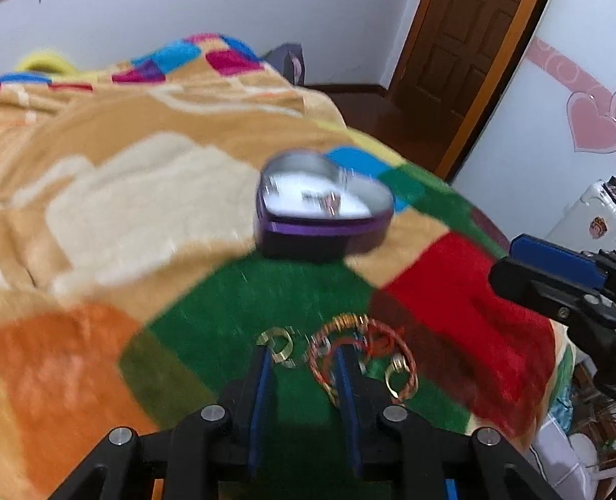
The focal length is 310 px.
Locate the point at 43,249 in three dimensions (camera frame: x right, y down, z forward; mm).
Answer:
(-197, -6, 169)

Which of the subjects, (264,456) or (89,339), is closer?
(264,456)

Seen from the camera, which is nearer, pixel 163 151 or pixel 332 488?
pixel 332 488

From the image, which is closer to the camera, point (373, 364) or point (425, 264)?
point (373, 364)

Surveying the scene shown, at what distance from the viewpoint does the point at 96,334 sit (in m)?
0.14

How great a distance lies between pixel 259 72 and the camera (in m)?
0.59

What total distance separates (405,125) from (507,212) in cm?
100.2

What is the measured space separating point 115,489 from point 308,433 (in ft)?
0.33

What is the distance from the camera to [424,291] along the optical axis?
0.652 feet

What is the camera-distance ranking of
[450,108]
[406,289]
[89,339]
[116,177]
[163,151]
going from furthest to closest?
[450,108] → [163,151] → [116,177] → [406,289] → [89,339]

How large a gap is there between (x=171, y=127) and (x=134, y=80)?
0.43 meters

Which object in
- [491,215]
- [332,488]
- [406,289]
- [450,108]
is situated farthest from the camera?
[450,108]

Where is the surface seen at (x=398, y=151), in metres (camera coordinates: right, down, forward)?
(0.478, -0.526, 1.543)

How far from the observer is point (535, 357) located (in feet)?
0.62

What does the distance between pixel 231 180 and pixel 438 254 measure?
17.8 cm

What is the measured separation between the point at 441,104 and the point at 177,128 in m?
1.86

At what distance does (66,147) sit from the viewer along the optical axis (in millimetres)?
226

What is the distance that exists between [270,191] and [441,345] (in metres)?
0.15

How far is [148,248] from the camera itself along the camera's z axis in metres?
0.19

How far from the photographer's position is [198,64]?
1.858ft

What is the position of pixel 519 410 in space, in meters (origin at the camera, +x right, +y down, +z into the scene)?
(0.150, 0.108, 0.158)

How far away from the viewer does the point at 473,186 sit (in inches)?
44.29

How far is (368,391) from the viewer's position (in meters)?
0.09
